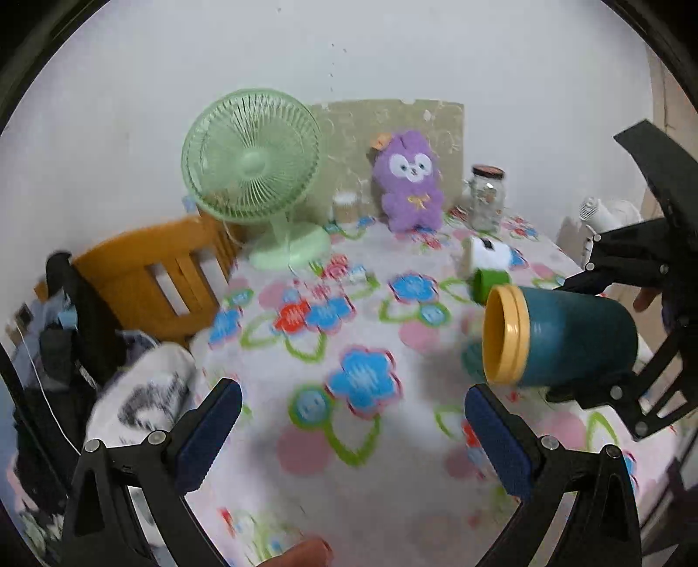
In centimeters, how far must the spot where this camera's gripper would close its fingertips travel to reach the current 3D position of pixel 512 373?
9.7

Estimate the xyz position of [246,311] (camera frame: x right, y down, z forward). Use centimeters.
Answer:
(-16.8, 1.1, 40.6)

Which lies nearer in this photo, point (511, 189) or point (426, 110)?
point (426, 110)

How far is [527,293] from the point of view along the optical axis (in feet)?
0.462

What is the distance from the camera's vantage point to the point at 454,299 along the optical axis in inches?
14.85

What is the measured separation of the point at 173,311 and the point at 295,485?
0.703m

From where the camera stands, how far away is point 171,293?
649 mm

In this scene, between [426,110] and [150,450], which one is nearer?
[150,450]

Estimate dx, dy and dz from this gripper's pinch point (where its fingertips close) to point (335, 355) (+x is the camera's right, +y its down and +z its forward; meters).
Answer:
(-0.020, 0.028, 0.195)

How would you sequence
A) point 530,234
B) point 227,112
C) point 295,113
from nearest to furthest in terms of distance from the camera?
point 227,112 → point 295,113 → point 530,234

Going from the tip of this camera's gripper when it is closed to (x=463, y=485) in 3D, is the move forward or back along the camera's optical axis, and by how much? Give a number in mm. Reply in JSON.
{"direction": "forward", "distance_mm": 60}

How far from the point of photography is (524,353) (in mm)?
129

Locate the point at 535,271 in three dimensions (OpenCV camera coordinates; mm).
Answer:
(338, -60, 407)

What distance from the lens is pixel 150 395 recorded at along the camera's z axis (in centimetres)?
38.5

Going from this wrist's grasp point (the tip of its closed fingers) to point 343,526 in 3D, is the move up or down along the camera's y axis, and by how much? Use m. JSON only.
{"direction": "down", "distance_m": 0.161}

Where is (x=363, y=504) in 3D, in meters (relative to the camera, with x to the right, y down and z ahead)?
(0.010, 0.179, 0.191)

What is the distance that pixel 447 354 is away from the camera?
307 mm

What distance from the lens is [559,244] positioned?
0.742 m

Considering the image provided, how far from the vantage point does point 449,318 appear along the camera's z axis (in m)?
0.351

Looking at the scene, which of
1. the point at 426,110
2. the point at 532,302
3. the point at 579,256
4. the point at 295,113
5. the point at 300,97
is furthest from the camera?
the point at 579,256

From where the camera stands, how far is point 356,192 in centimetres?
57.7

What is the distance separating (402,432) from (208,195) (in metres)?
0.407

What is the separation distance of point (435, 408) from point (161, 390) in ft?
1.596

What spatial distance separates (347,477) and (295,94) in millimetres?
630

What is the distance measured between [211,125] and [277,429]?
0.397m

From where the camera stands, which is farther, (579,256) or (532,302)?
(579,256)

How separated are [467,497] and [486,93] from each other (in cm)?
75.6
